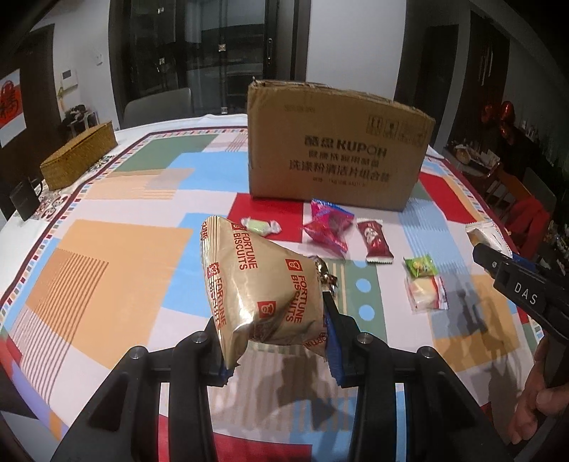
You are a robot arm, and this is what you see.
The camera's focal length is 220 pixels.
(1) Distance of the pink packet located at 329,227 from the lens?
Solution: Approx. 225 millimetres.
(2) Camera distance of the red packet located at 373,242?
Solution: Approx. 229 millimetres.
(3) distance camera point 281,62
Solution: Approx. 1070 millimetres.
